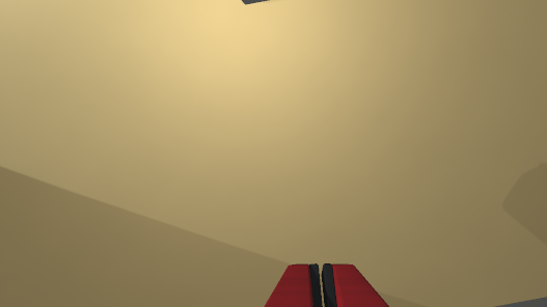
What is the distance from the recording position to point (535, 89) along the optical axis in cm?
37.2

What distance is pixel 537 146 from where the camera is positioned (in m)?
0.399

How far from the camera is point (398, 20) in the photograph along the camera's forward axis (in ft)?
1.082

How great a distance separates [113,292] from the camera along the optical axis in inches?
16.48

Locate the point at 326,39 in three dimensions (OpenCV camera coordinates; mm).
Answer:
(35, -75, 330)

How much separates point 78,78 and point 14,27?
0.047m

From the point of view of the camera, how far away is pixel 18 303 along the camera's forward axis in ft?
1.346

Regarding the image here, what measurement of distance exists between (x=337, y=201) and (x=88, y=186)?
0.625ft

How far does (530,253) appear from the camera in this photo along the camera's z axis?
1.514ft

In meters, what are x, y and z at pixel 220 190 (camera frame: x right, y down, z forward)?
(-0.040, 0.028, 0.380)

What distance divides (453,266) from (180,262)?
0.798ft

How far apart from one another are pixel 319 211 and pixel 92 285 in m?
0.196

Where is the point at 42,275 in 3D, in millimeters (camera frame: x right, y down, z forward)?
(-185, 98, 399)

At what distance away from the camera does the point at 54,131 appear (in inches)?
13.26

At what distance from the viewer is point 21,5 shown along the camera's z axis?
293 millimetres

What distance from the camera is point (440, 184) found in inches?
15.97
